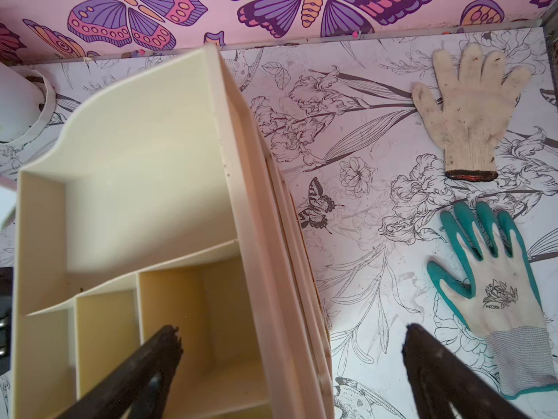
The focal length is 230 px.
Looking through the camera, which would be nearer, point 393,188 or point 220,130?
point 220,130

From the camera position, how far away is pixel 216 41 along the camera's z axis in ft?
1.599

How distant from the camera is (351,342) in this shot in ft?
1.092

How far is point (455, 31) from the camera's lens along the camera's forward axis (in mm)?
394

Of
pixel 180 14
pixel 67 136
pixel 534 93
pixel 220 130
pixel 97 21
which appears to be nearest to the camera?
pixel 220 130

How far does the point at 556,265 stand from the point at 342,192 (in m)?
0.297

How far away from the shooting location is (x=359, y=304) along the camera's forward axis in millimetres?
339

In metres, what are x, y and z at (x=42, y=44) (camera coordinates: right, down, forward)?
(-0.523, -0.342, 0.541)

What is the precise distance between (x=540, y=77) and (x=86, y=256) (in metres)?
0.624

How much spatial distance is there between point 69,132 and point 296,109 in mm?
333

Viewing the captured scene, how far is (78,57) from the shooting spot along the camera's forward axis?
1.849 ft

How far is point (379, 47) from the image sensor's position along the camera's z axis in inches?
16.06

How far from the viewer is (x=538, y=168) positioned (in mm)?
324

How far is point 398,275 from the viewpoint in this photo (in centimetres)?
33.6

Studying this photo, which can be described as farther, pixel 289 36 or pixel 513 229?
pixel 289 36

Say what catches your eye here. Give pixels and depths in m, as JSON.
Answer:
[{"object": "white glove", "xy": [467, 109], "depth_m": 0.352}, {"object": "teal glove", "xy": [489, 282], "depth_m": 0.295}]

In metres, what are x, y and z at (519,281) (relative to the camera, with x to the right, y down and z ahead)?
(0.315, 0.087, 0.294)

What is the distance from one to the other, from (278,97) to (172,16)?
0.817ft
